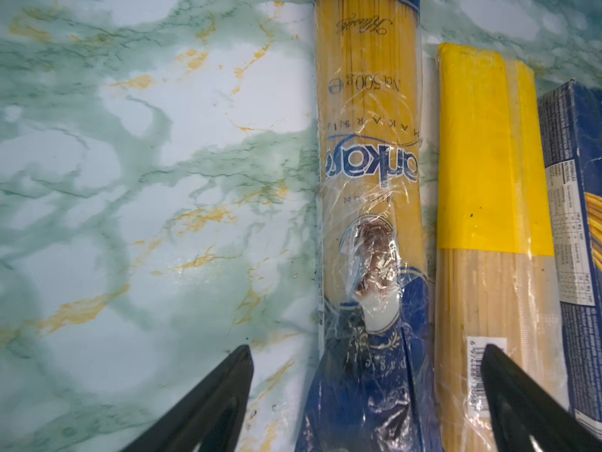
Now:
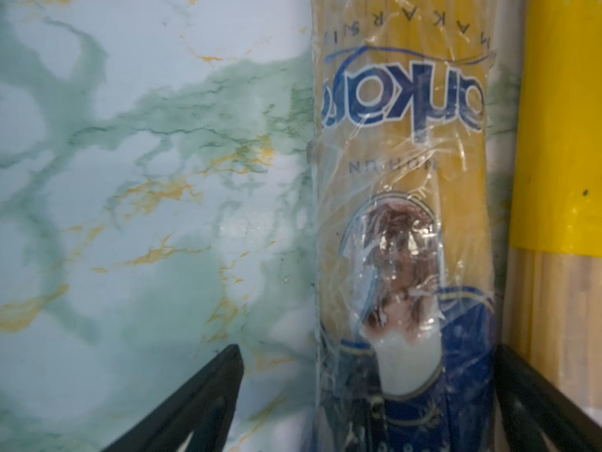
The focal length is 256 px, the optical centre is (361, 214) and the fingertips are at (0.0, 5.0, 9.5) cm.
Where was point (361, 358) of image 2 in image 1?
[353, 311]
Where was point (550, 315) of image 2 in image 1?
[458, 284]
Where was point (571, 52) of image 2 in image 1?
[461, 140]
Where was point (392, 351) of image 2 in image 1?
[371, 305]
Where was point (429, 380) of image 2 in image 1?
[392, 321]
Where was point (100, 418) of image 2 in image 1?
[149, 388]
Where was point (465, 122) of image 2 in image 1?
[407, 176]
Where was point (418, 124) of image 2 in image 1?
[383, 177]
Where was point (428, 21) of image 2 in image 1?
[386, 124]
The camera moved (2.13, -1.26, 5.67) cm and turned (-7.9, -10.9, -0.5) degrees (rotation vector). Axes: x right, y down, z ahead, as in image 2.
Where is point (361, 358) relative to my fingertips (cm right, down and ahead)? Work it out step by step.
In image 1: (353, 311)
Lens distortion: small
With the camera's turn undone = (353, 311) rotated by (7.9, 10.9, 0.5) degrees = (401, 273)
Parallax in y = 273 - 358 = -85 px
Pixels from centre = 273 - 214 = 59 px
Depth = (focal length * move down - pixels from centre * move ahead) / parallax = (256 * (-1.26) - 59 * 5.67) / (-85) = (-322.56 - 334.53) / (-85) = -657.09 / (-85) = 7.7 cm
Right of the camera: about 0.0 cm
Down from the camera: about 4.1 cm
Offset = (right, down, depth) - fingertips = (0.0, 4.1, 7.7) - (0.0, 5.0, 9.5) = (0.0, -0.9, -1.8) cm
Between the fingers? maybe
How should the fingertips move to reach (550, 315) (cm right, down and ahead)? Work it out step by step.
In image 1: (458, 284)
Lens distortion: small
With the camera's turn undone = (458, 284) rotated by (7.9, 10.9, 0.5) degrees = (514, 253)
Parallax in y = 253 - 315 = -62 px
Pixels from centre = 253 - 214 = 39 px
Depth = (focal length * move down - pixels from centre * move ahead) / parallax = (256 * (-1.26) - 39 * 5.67) / (-62) = (-322.56 - 221.13) / (-62) = -543.69 / (-62) = 8.8 cm
Right of the camera: about 6.4 cm
Down from the camera: about 3.3 cm
Offset = (right, down, depth) - fingertips = (6.4, 3.3, 8.8) - (0.0, 5.0, 9.5) = (6.4, -1.7, -0.7) cm
Between the fingers? no
